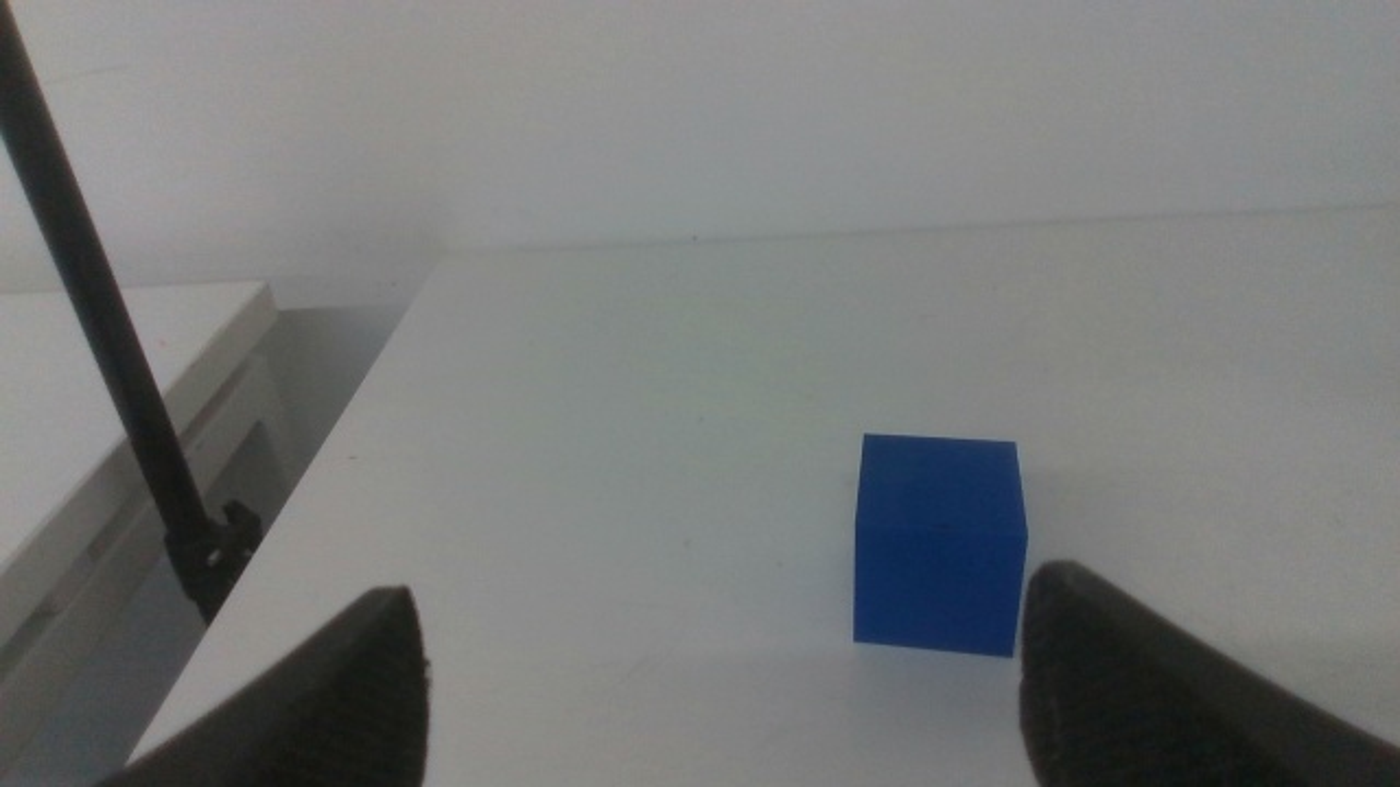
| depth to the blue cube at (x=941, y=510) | 30.6 centimetres |
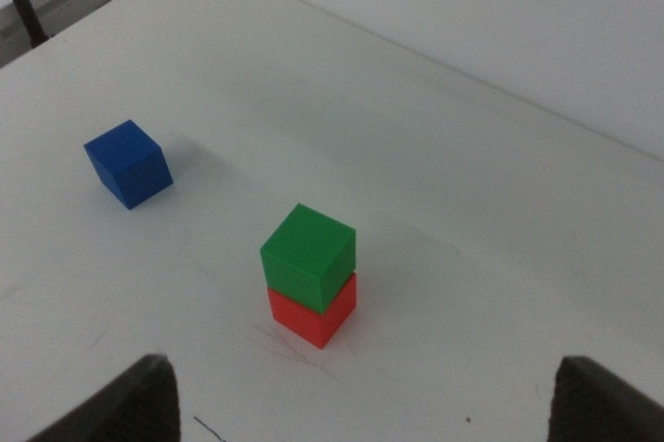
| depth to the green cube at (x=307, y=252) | 43.2 centimetres |
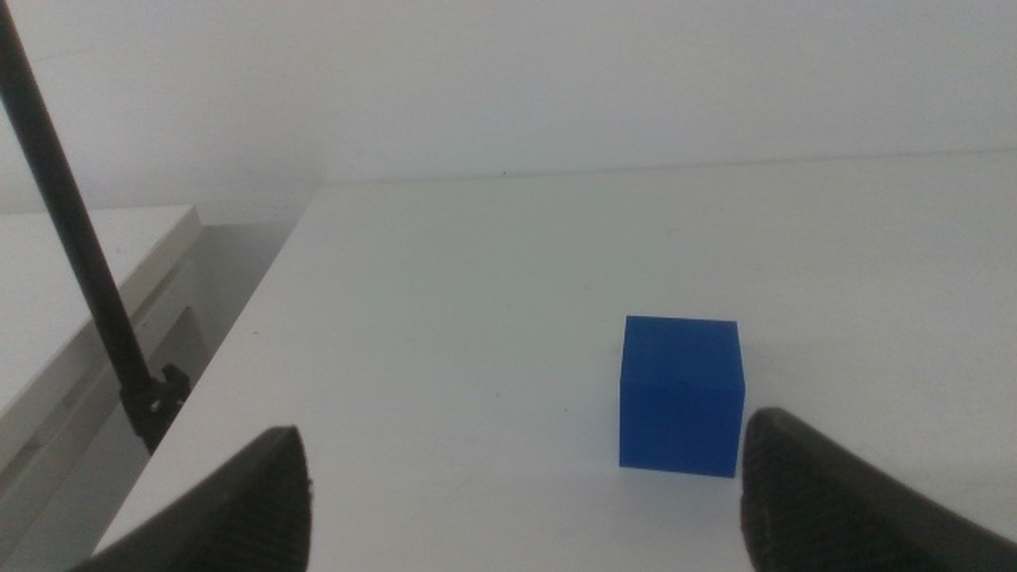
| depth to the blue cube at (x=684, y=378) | 30.3 centimetres |
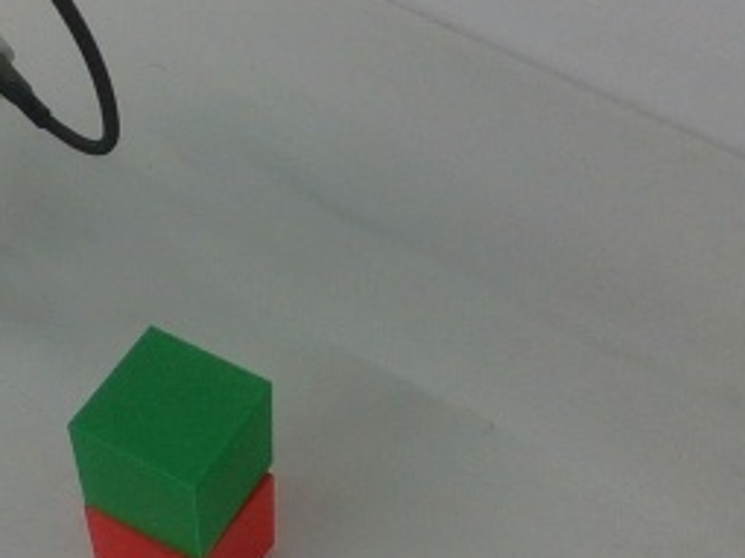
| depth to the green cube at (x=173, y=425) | 43.2 centimetres |
